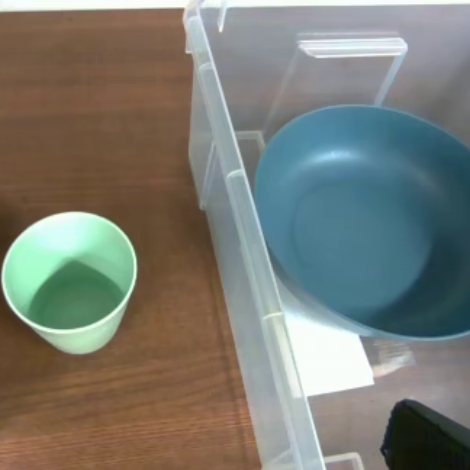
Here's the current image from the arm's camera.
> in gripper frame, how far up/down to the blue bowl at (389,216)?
7.2 cm down.
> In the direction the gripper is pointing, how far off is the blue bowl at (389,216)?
31.3 cm.
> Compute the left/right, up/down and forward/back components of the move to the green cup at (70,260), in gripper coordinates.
6.6 cm to the left, 7.1 cm down and 22.4 cm forward.
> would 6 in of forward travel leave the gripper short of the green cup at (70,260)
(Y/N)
Y.
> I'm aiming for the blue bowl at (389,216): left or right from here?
Right.
